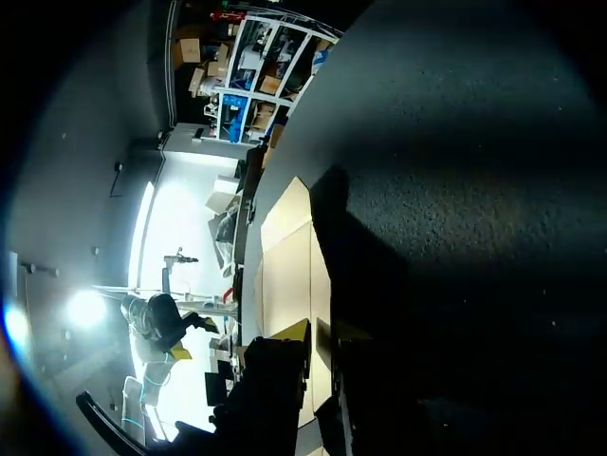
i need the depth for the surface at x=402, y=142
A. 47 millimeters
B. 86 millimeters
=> B.
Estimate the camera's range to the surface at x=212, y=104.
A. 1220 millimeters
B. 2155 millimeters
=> B.
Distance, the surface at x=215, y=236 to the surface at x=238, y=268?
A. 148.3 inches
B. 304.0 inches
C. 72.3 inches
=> C.
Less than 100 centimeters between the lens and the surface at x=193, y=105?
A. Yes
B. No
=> B.
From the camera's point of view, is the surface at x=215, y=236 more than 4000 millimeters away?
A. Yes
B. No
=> B.
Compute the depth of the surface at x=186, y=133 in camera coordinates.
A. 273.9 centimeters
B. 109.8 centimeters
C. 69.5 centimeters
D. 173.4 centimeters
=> A.
